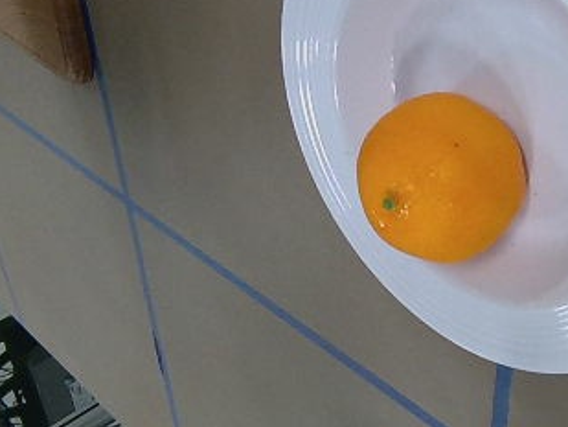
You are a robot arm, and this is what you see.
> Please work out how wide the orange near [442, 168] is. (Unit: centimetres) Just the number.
7.1
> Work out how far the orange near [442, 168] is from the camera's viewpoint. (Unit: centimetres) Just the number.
34.0
